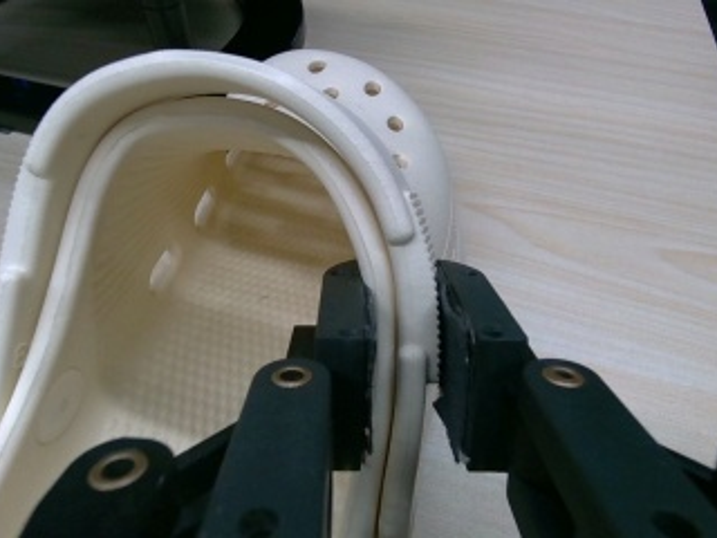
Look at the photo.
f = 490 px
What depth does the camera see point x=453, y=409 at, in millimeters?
84 millimeters.
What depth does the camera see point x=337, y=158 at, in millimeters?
93 millimeters.
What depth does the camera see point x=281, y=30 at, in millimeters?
300 millimeters.
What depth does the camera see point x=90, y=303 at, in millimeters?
122 millimeters.
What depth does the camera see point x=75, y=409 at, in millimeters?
128 millimeters.
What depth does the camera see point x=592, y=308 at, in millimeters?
198 millimeters.
